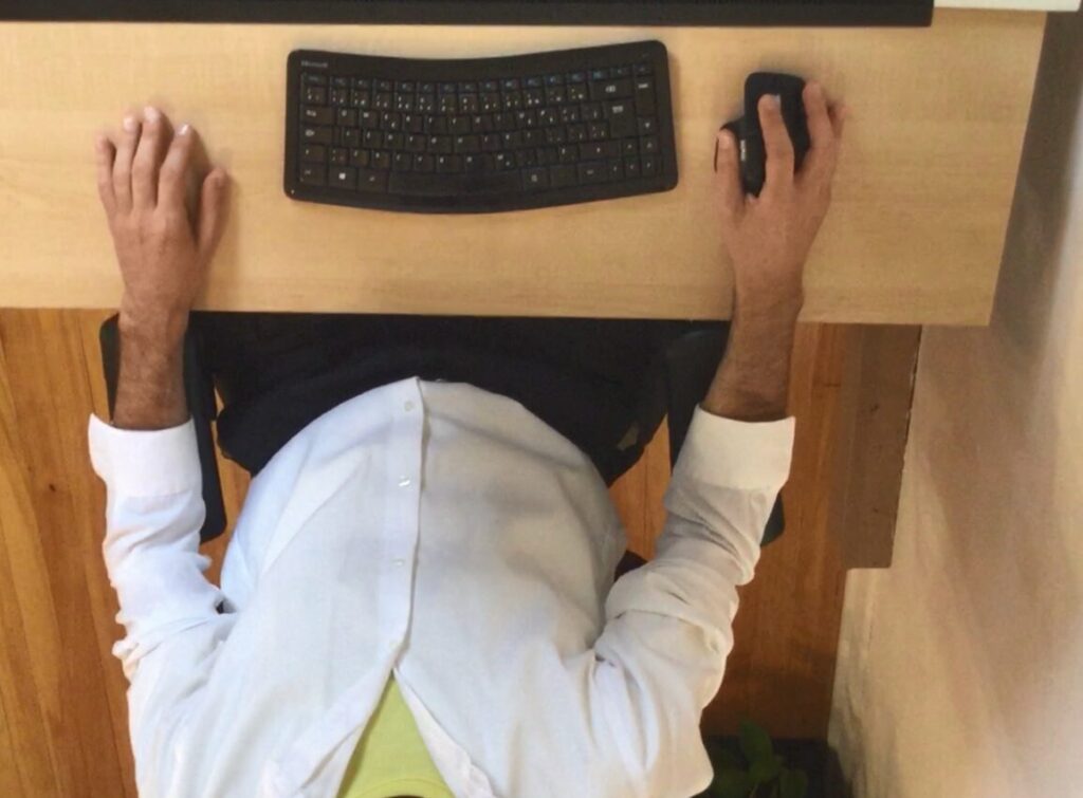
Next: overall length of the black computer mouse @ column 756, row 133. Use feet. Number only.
0.3
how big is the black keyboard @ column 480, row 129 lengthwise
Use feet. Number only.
0.9
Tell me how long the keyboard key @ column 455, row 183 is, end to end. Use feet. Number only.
0.3
